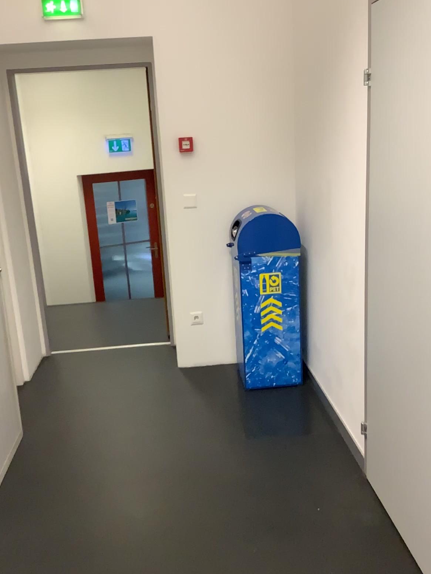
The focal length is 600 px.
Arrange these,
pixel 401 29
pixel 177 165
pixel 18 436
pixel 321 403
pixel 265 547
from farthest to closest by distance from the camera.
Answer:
pixel 177 165 → pixel 321 403 → pixel 18 436 → pixel 265 547 → pixel 401 29

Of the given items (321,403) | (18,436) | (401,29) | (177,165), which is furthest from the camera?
(177,165)

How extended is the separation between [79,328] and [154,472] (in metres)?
2.27

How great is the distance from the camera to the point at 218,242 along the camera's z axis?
152 inches

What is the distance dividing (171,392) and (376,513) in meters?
1.57

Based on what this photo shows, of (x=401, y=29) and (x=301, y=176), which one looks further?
(x=301, y=176)

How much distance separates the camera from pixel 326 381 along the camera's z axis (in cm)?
330

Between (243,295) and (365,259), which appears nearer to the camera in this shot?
(365,259)

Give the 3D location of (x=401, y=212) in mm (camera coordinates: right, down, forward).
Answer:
(640, -258, 2053)

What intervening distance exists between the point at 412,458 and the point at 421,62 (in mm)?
1327

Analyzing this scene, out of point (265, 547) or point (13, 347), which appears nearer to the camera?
point (265, 547)

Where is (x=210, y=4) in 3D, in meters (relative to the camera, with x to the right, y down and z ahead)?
(-0.03, -1.66, 3.46)

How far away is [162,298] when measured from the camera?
158 inches

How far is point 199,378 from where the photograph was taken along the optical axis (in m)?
3.88

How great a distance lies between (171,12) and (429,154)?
2.24m

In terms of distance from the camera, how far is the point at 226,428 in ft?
10.6

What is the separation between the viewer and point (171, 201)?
3.74 metres

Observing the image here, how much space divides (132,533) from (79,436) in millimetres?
886

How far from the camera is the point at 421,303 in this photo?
1953 millimetres

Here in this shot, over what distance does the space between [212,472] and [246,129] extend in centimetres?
205

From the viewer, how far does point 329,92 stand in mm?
2848

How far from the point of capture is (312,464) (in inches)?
112

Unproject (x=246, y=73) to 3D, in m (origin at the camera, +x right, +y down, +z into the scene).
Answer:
(0.19, -1.29, 3.58)
